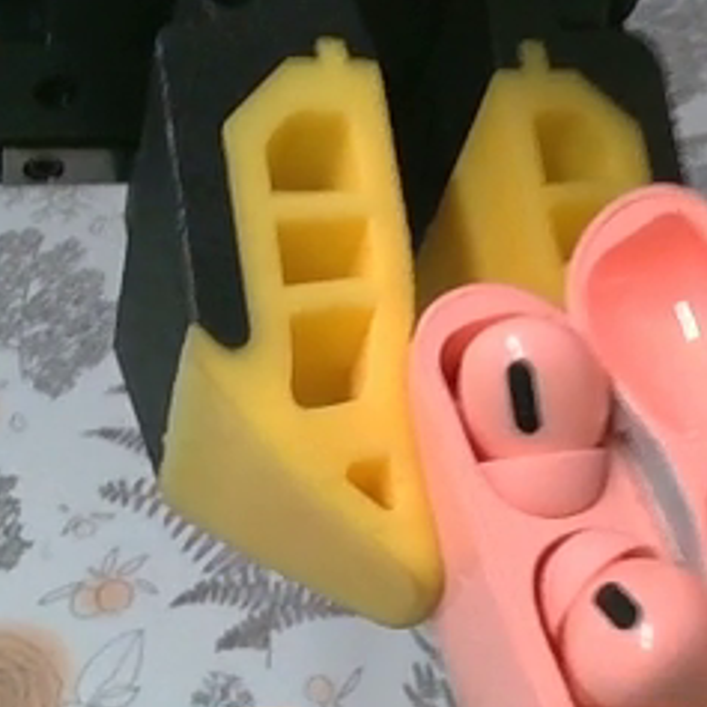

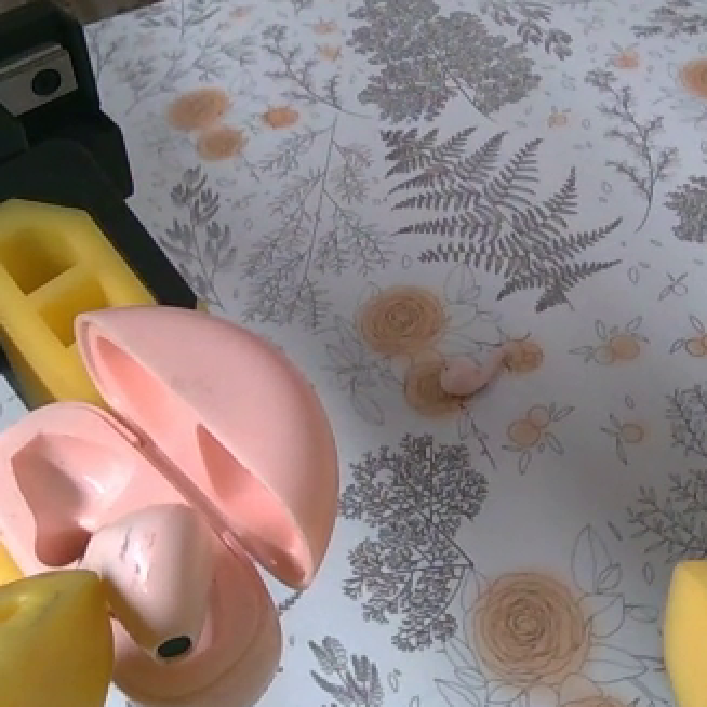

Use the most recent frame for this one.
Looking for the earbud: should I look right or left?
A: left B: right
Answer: A
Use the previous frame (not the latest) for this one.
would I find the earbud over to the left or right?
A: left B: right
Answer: B
